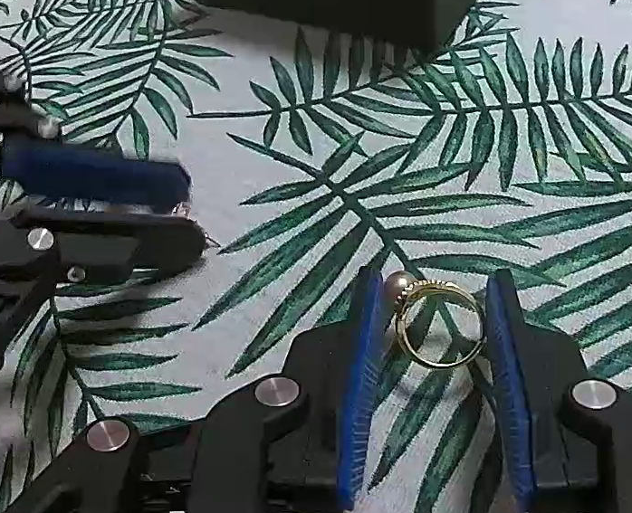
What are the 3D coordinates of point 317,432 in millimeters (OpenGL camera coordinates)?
(-1, -26, -81)

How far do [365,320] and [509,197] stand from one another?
7.5 centimetres

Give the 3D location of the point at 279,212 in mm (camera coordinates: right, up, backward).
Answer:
(-11, 13, -172)

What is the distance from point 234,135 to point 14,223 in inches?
3.50

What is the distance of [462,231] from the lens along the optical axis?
0.505 feet

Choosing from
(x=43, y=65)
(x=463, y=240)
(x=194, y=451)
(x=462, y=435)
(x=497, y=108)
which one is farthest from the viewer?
(x=43, y=65)

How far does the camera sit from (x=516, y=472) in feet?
0.243

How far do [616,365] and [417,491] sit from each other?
0.058 m

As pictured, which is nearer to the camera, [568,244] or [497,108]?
[568,244]

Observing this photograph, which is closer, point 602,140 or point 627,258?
point 627,258

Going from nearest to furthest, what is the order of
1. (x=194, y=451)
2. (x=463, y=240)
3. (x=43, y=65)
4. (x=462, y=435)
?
(x=194, y=451), (x=462, y=435), (x=463, y=240), (x=43, y=65)

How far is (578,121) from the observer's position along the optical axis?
0.165 meters

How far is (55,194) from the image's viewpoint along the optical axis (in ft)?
0.515

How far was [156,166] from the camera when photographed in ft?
0.545

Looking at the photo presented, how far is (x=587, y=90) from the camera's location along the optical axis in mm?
171

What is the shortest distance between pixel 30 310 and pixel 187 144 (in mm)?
96

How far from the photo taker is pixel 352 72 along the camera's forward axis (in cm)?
19.9

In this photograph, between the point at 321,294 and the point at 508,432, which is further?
the point at 321,294

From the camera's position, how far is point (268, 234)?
0.168 m

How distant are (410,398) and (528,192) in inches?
2.77

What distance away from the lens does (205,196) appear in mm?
181

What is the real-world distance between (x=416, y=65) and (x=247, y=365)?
12.3 centimetres

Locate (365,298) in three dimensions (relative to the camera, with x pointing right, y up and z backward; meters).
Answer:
(0.010, -0.008, -0.111)
